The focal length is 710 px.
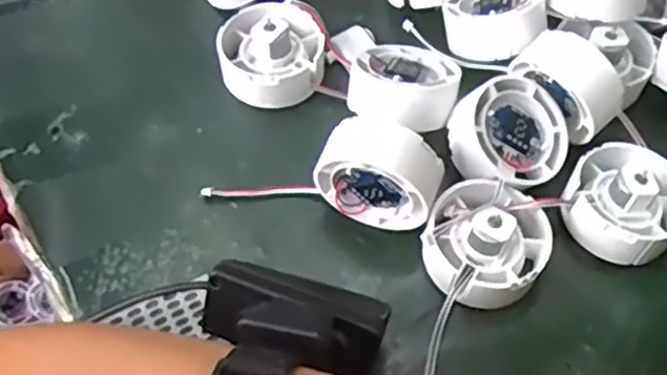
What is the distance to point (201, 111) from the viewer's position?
14.69 inches

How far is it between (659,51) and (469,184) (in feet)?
0.438

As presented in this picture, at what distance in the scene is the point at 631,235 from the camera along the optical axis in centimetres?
30.7

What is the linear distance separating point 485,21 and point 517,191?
0.318 feet

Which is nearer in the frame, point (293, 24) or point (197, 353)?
point (197, 353)

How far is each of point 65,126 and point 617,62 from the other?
0.948 ft

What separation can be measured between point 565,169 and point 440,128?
0.063m

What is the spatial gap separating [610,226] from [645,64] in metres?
0.112

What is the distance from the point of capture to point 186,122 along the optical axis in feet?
1.216

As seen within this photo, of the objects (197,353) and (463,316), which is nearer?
(197,353)

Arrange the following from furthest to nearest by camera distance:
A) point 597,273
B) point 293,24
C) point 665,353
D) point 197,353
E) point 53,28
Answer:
point 53,28 > point 293,24 > point 597,273 > point 665,353 > point 197,353

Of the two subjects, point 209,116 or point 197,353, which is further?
point 209,116

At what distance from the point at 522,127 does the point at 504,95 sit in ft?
0.058

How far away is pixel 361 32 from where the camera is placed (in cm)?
39.3

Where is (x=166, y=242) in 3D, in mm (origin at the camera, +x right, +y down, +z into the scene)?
(-76, 25, 333)

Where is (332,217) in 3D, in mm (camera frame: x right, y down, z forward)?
(0, 14, 338)

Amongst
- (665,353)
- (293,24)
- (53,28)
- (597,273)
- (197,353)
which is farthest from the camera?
(53,28)

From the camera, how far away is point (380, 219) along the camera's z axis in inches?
13.24

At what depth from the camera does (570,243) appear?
13.21 inches

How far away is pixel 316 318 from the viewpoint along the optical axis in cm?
26.6

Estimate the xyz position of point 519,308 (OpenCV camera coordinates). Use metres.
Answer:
(0.084, 0.054, 0.317)

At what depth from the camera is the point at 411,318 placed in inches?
12.48

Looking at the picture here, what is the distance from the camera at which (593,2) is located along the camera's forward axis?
35.1 cm
